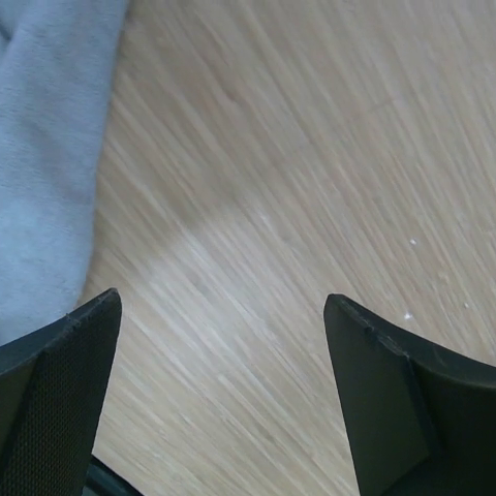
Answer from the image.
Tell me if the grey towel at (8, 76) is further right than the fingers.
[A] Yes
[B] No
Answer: [B]
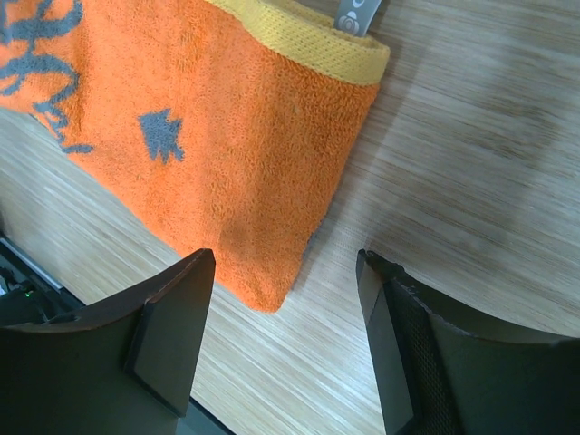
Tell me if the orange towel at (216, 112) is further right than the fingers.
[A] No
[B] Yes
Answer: [A]
